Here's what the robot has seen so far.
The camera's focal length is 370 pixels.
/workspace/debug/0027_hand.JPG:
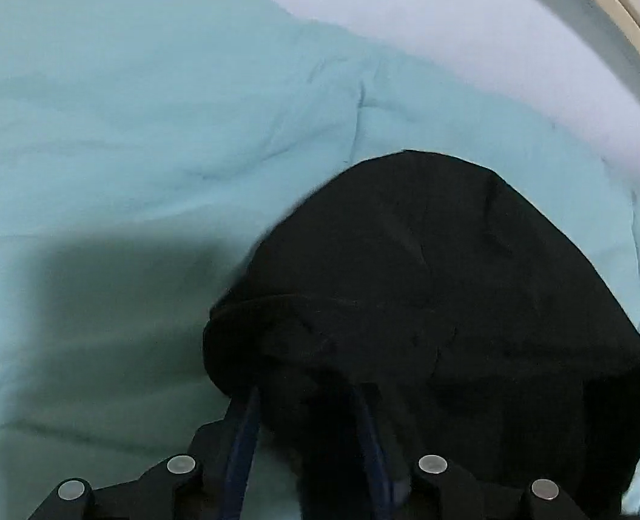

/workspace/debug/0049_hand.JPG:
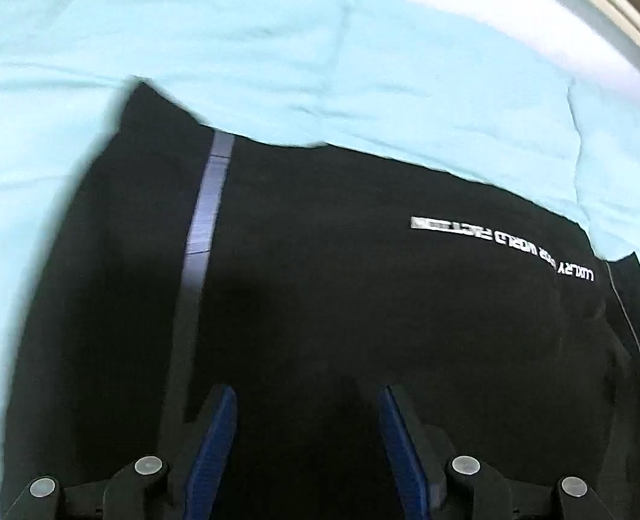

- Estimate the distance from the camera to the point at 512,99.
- 43.7 centimetres.
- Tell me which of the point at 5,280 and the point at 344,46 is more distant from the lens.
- The point at 344,46.
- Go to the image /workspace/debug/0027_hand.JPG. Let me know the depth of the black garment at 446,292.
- 17.1 centimetres.
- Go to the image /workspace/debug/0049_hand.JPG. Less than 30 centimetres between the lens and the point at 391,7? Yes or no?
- No.
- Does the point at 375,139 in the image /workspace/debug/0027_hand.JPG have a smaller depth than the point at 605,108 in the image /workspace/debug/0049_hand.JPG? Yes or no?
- Yes.
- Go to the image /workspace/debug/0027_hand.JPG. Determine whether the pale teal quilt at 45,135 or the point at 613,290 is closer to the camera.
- The pale teal quilt at 45,135.
